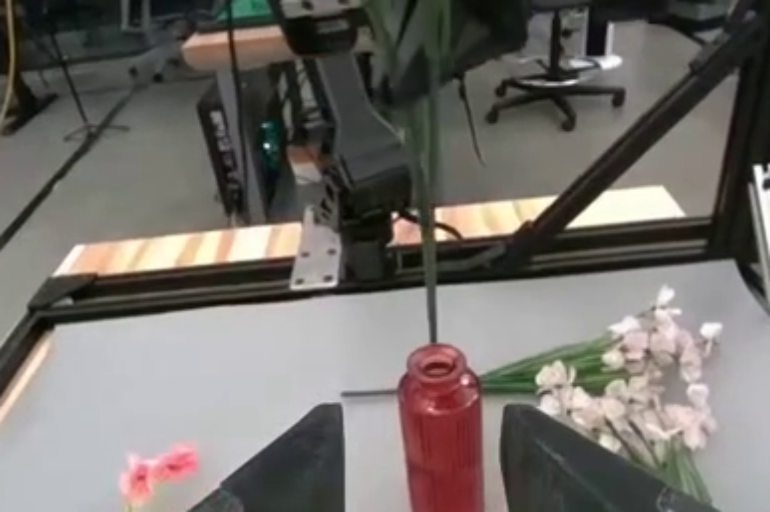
Q: The pink flower at (178, 461) sits on which side of the fingers, left or right?
A: left
Q: How far should I advance the hand so its fingertips are level with the red vase, in centimetres? Number only.
A: 25.0
Q: How far sideways must you move the gripper to be aligned with the red vase, in centimetres? Number only. Use signs: + is left.
A: -3.4
